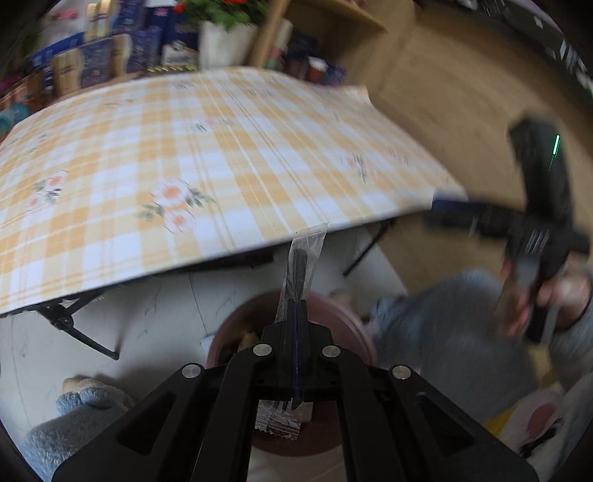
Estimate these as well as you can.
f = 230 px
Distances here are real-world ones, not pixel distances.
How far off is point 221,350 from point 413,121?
91.4 cm
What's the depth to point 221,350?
27.5 cm
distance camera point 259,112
35.4 cm
